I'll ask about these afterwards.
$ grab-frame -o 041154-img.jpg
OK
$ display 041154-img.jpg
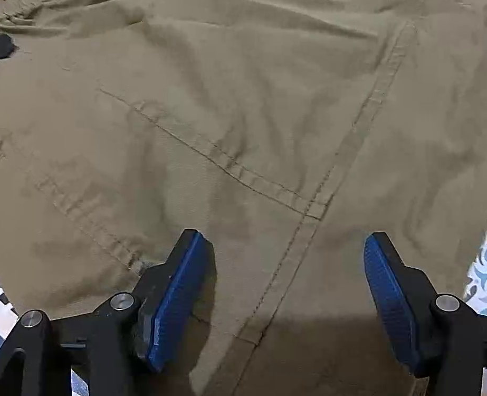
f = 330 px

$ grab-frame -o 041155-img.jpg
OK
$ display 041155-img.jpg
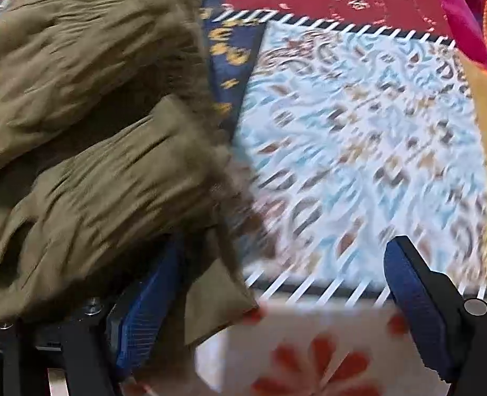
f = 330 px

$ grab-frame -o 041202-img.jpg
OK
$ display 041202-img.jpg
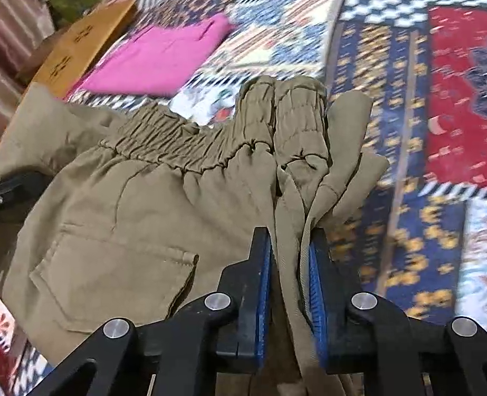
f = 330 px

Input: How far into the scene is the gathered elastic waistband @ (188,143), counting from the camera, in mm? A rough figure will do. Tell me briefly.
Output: About 185mm.
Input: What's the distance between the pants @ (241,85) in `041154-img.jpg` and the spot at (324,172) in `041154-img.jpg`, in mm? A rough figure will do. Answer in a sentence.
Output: They're about 59mm apart.
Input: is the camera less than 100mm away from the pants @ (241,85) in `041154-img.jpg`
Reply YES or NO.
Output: NO
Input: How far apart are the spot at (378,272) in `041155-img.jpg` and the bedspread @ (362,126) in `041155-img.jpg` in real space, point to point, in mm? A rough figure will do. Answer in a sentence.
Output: The distance is about 68mm.
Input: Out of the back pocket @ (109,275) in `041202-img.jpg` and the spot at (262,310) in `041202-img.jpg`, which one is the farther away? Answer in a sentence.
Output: The back pocket @ (109,275) in `041202-img.jpg` is further.
